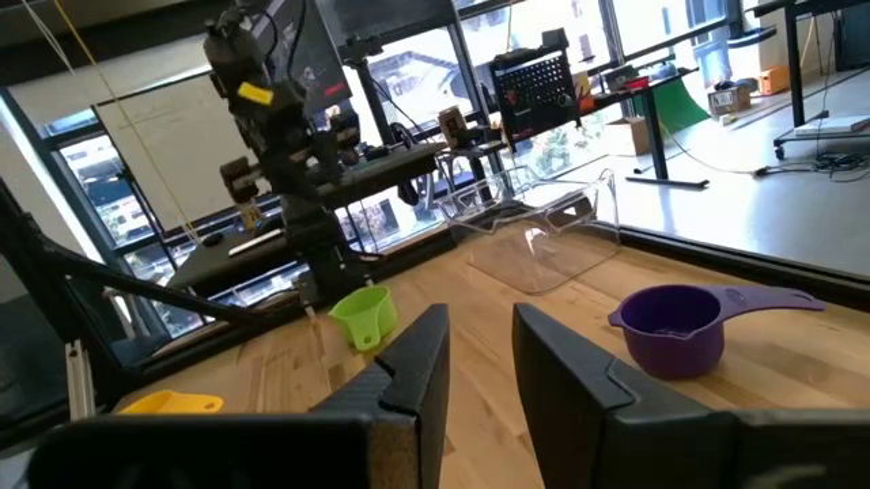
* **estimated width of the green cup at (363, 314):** 2.8 inches
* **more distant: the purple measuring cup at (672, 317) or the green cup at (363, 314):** The green cup
